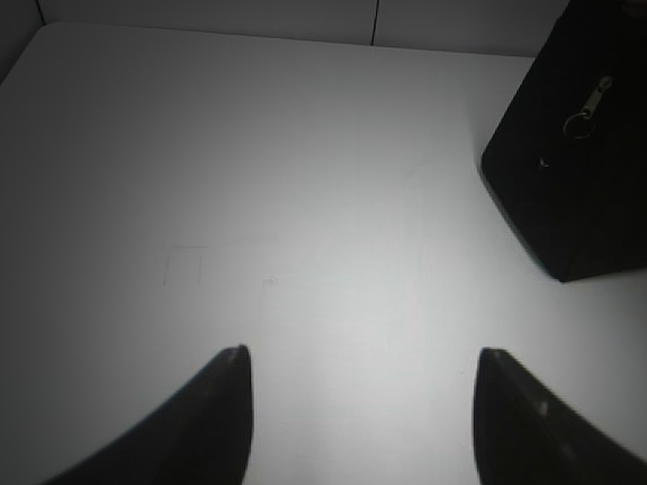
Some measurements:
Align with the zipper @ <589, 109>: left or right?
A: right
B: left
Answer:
A
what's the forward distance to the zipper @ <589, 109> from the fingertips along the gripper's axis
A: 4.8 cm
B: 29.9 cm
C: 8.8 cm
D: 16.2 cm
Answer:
B
